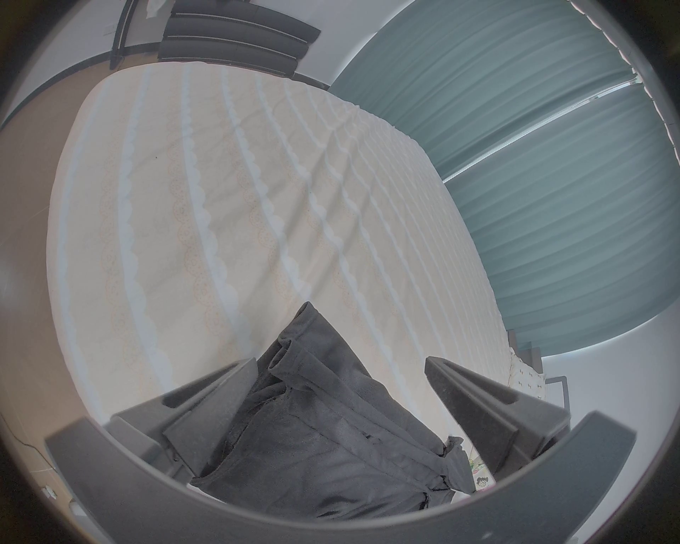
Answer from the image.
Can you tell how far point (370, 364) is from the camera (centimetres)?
22.5cm
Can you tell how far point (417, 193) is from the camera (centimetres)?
55.4cm
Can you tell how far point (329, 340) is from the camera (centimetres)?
18.4cm
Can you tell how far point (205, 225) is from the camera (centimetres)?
15.6cm
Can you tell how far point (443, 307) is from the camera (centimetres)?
40.9cm
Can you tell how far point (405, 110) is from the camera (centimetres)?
117.5cm
